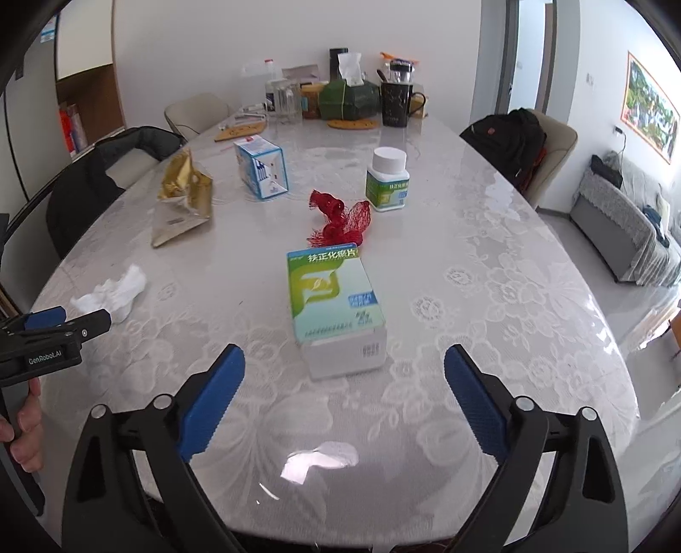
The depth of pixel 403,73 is 560 mm.
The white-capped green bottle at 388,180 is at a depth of 265 mm.
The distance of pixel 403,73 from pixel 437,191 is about 503 mm.
